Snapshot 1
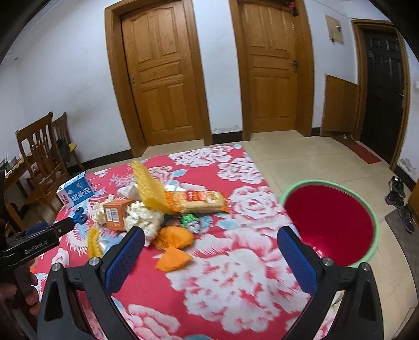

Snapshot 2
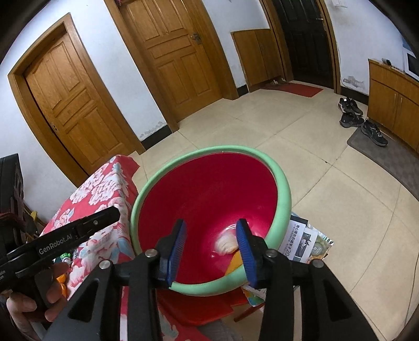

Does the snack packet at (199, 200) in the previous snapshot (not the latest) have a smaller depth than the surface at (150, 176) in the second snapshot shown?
yes
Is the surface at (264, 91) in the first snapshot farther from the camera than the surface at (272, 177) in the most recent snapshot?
yes
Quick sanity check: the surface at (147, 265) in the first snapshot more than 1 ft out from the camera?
no
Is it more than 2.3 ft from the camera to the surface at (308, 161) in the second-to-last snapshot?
yes
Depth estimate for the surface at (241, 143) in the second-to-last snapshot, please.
6 ft
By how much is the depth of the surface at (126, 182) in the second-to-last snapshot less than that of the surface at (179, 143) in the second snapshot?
4 ft
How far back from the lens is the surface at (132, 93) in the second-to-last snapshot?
5 ft
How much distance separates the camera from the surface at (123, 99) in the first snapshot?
5 ft
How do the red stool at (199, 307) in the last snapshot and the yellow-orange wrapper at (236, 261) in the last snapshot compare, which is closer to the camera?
the red stool
